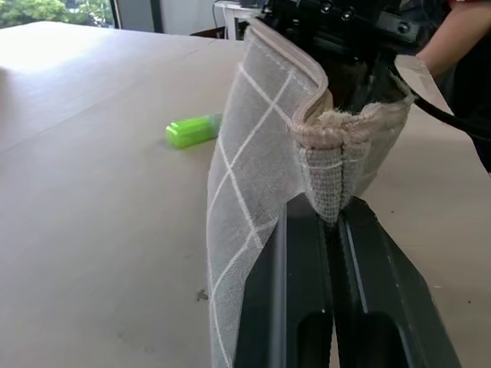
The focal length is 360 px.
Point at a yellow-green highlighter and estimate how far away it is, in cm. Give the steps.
Position in the image: (193, 130)
Edge pixels: (192, 118), (197, 144)
Apparent span = √((197 - 192)² + (144 - 118)²) = 26 px
Actual span ≈ 2.4 cm
Depth = focal length × actual span / apparent span = 360 × 2.4 / 26 = 33.2 cm
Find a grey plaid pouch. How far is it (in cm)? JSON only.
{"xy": [261, 176], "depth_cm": 12.8}
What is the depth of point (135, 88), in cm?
41.9
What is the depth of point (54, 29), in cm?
68.7
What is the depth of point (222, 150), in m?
0.155
